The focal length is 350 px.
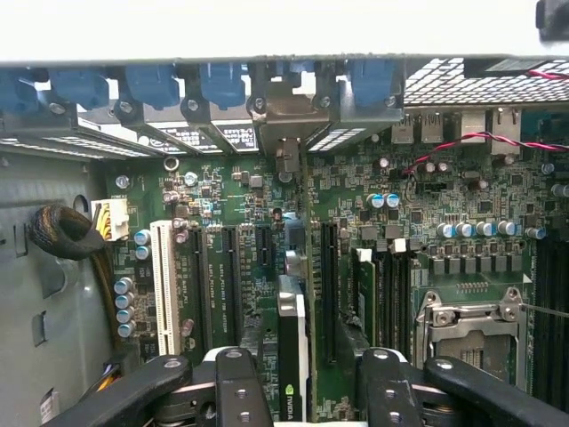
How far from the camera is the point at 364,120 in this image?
111 millimetres

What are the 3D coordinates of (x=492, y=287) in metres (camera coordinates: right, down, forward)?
(0.139, 0.046, 0.230)

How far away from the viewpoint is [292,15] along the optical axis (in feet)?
0.221

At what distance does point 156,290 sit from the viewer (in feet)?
0.685

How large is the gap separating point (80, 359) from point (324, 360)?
0.476 feet

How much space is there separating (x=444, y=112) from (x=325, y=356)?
166 mm

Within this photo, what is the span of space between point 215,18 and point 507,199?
22.6cm

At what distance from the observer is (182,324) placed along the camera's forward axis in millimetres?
220

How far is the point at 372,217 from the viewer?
223 mm

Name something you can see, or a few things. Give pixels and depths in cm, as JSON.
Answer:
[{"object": "gpu", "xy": [293, 355], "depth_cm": 14.8}, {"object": "motherboard", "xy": [427, 195], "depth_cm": 22.3}]

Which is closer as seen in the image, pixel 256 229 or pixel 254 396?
pixel 254 396

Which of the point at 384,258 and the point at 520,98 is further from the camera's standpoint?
the point at 384,258

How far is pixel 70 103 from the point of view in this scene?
4.10 inches

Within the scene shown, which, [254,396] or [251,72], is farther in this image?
[251,72]

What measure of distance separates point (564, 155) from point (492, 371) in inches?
5.92

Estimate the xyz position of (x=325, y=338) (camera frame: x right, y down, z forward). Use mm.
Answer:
(27, 78, 227)

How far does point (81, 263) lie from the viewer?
0.643 ft

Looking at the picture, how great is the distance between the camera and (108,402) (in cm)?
8.1
